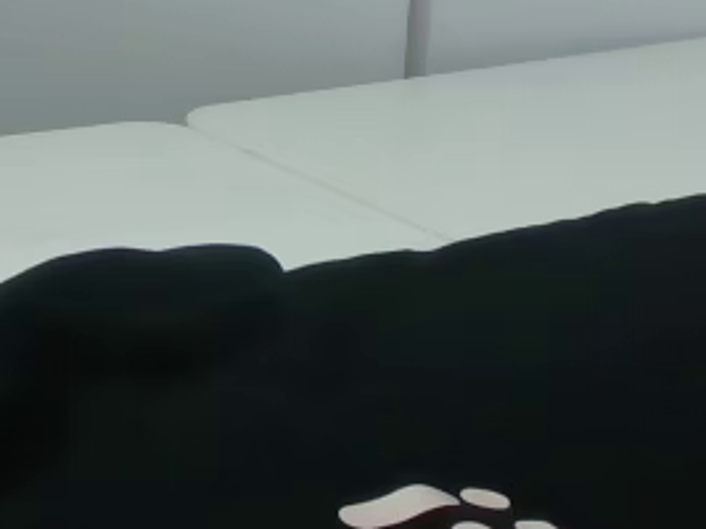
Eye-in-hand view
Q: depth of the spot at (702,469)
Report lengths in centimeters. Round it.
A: It's about 48 centimeters away.
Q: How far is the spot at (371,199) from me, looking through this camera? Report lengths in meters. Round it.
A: The spot at (371,199) sits about 0.73 meters away.
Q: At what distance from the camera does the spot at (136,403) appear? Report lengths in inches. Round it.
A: It's about 19 inches away.
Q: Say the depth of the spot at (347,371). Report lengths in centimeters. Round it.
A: About 52 centimeters from the camera.
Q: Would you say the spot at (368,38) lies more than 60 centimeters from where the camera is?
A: yes
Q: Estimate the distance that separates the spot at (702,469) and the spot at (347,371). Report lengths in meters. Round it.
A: It comes to 0.12 meters.
